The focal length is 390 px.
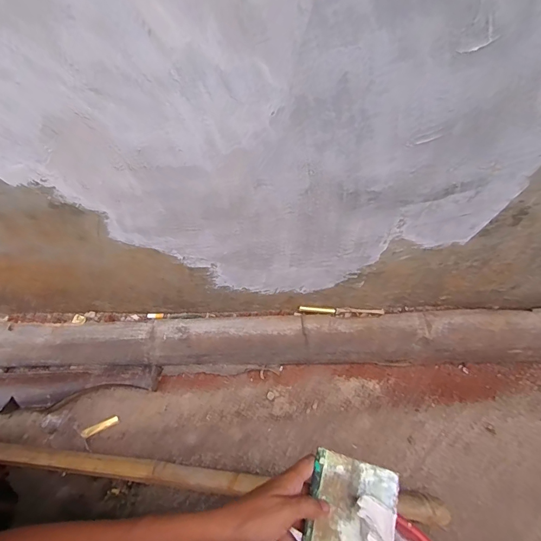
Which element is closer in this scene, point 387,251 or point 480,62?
point 480,62

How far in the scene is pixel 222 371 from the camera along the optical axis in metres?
0.65

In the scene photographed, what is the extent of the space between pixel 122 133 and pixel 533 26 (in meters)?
0.29

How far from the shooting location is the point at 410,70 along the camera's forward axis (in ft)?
0.92

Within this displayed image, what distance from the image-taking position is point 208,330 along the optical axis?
2.025 ft

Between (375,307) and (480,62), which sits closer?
(480,62)

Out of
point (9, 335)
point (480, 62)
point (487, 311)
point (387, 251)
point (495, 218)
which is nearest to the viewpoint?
point (480, 62)

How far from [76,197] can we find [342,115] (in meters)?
0.26

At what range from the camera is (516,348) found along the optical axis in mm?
657

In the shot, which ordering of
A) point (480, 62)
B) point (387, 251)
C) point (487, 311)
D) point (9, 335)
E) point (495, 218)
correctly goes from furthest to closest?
point (487, 311)
point (9, 335)
point (387, 251)
point (495, 218)
point (480, 62)

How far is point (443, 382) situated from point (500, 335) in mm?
114

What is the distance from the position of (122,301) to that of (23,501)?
1.104 ft

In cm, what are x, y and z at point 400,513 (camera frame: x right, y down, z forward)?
(17.1, 32.4, 54.3)

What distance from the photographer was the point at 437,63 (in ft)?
0.92

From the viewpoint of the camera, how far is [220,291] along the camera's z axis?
0.59m

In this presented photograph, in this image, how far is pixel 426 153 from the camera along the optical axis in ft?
1.17

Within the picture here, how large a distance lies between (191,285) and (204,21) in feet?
1.23

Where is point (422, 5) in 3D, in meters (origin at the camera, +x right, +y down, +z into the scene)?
(0.088, -0.157, 0.244)

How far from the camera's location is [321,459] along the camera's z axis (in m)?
0.42

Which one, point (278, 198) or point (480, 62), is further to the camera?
point (278, 198)

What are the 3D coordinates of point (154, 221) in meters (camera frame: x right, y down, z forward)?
(-0.128, -0.053, 0.416)

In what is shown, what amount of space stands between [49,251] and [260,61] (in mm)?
356

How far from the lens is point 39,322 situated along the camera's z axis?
2.042ft
